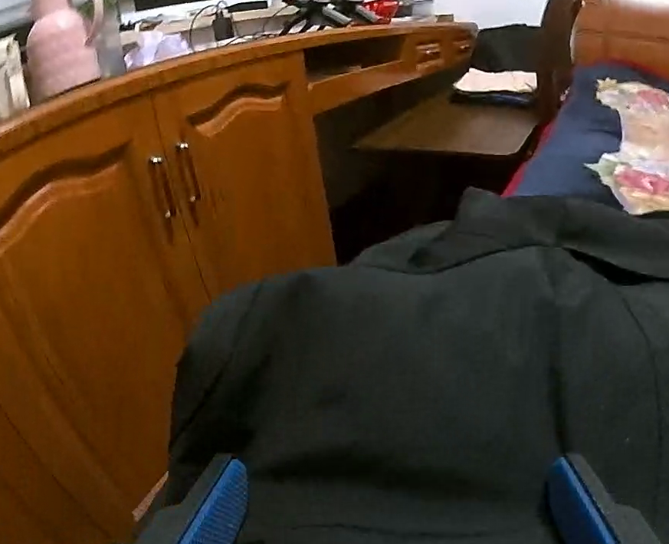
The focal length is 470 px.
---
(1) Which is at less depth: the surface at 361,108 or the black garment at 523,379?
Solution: the black garment at 523,379
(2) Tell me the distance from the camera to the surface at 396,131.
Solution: 1.232 m
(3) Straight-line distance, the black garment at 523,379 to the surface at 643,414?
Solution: 0.037 m
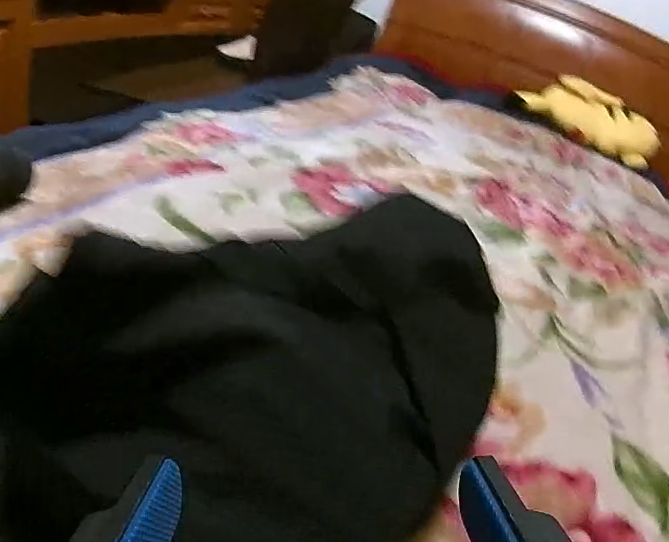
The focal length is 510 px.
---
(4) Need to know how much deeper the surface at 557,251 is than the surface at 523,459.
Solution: 0.352 m
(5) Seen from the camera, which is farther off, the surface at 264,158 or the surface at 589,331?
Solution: the surface at 264,158
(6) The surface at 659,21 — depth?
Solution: 1.337 m
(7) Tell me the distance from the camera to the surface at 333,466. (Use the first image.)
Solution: 0.114 m
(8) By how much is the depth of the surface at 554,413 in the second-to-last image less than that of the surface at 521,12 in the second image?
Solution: 1.386 m
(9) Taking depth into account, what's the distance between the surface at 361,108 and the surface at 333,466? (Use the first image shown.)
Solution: 1.205 m
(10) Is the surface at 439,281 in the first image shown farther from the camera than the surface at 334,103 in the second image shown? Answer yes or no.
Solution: no
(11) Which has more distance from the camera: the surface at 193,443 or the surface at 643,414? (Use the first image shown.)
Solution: the surface at 193,443
